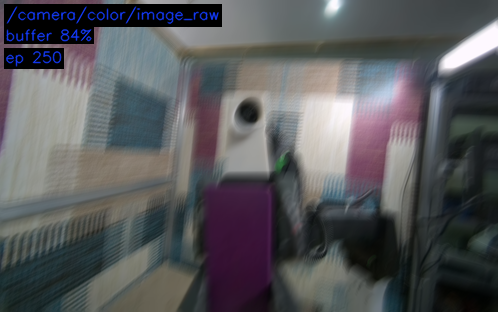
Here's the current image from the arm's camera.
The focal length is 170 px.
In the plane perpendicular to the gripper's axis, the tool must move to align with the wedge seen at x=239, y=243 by 0.00 m right and 0.02 m up.
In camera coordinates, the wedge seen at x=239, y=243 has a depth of 0.07 m.
